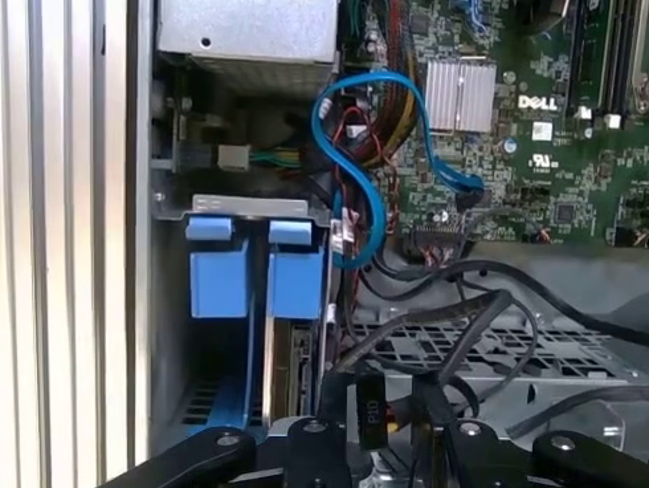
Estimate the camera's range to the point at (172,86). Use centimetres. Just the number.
20.9
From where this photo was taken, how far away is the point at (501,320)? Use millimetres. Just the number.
367
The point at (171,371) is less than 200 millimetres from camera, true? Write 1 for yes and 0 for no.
0
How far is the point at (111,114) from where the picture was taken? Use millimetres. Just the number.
337
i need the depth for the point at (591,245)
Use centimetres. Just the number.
35.9
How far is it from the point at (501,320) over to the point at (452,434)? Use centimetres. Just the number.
27.0
